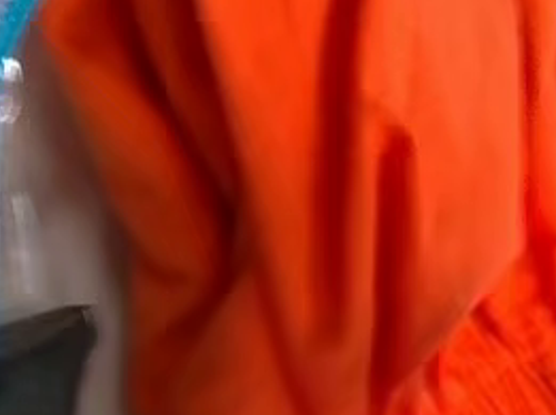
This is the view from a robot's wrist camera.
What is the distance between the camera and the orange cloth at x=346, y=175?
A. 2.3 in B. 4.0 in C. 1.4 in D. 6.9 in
B
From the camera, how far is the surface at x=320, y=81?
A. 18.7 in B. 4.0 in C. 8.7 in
B
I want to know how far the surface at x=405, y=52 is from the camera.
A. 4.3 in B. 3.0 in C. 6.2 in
A
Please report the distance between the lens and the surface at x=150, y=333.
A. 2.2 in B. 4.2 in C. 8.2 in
B
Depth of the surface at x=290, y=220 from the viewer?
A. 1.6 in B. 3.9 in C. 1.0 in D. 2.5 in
B
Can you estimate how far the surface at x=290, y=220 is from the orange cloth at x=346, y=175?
0.4 in
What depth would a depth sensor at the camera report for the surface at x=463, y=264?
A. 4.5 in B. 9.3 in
A
